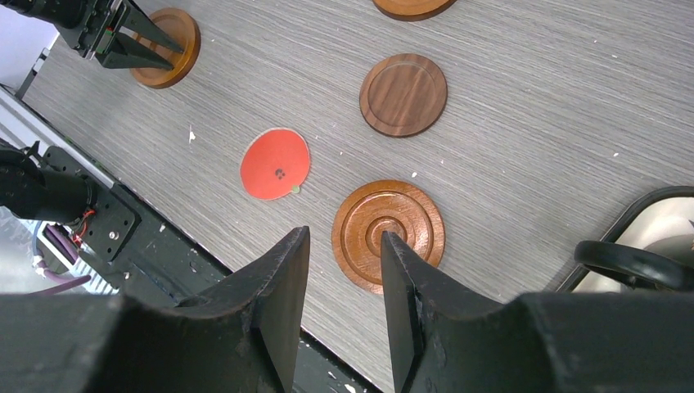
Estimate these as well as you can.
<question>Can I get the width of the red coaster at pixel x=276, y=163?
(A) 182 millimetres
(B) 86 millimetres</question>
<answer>B</answer>
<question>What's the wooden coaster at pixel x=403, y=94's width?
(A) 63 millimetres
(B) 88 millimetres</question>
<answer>B</answer>
